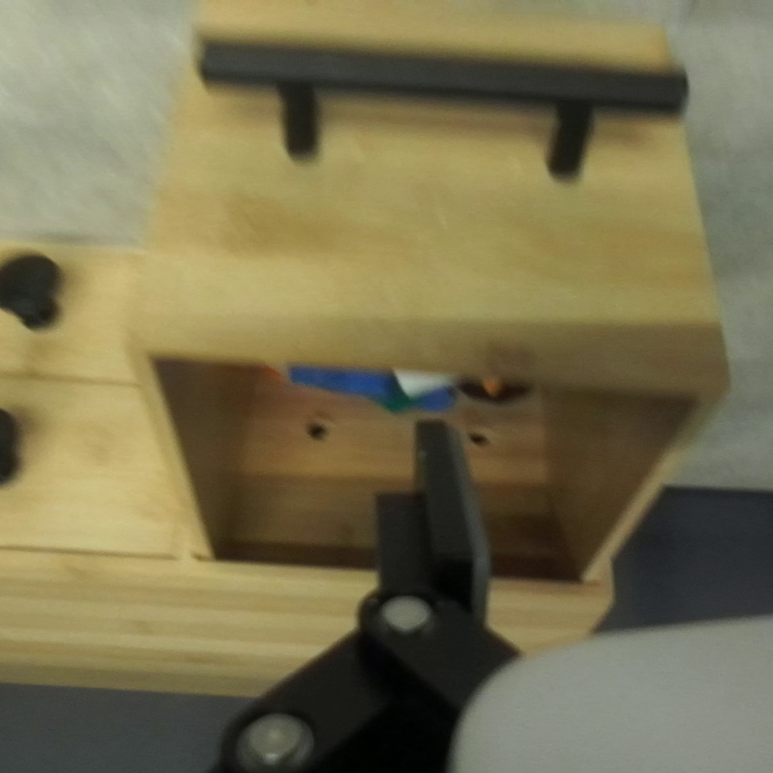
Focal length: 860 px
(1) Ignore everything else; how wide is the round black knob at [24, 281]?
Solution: Just about 29 mm.
